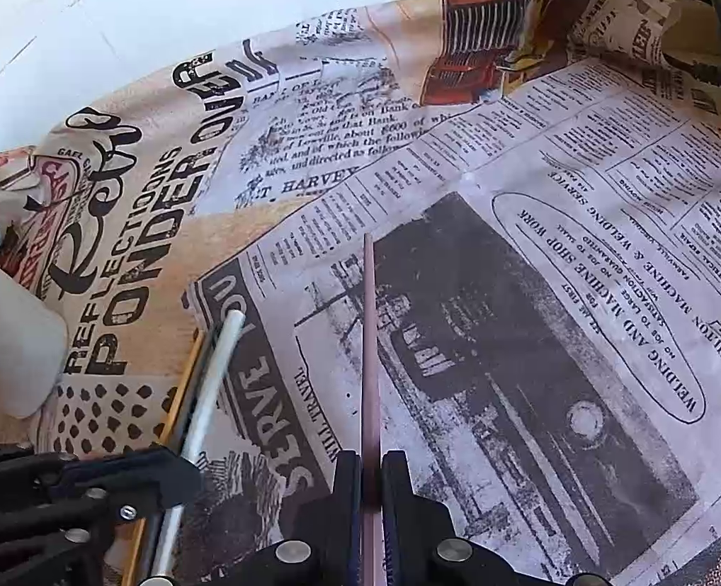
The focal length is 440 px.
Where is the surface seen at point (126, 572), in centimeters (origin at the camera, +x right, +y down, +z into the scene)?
(-10.8, 12.2, 14.7)

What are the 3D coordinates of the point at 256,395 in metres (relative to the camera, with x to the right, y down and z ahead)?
(-0.045, 0.043, 0.181)

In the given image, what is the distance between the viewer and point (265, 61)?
31.3cm

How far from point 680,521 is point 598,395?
0.056m

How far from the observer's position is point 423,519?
85 mm

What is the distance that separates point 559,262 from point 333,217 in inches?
4.50

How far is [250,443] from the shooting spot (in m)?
0.169

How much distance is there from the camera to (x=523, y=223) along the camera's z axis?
0.188 m

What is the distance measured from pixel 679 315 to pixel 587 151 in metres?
0.104

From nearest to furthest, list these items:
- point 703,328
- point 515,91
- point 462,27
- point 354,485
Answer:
point 354,485, point 703,328, point 515,91, point 462,27

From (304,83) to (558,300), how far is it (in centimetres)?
27.6

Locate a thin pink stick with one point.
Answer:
[369, 344]

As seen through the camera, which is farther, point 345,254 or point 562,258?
point 345,254

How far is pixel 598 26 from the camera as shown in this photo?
0.751ft

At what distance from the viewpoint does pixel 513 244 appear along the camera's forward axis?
0.599 feet

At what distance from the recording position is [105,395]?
0.213 m

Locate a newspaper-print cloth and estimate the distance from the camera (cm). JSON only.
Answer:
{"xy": [588, 245], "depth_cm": 17.0}

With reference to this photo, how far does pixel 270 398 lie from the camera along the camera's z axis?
0.177 m

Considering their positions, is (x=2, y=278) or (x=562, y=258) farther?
(x=2, y=278)
